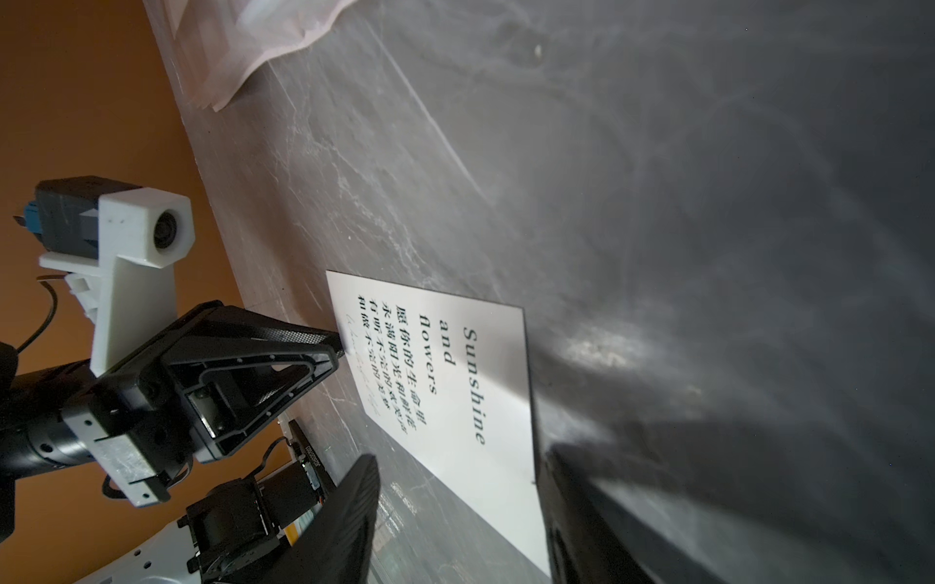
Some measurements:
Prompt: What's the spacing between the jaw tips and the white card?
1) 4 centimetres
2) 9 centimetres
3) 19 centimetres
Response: 1

